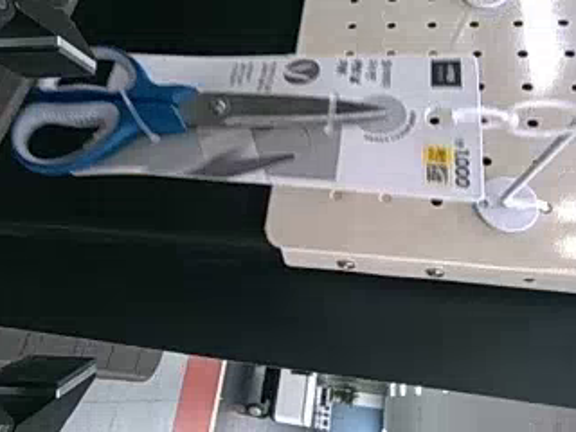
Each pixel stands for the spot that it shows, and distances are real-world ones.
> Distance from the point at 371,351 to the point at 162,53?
roughly 0.308 m
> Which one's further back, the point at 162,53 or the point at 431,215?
the point at 162,53
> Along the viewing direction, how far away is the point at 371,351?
roughly 0.232 m
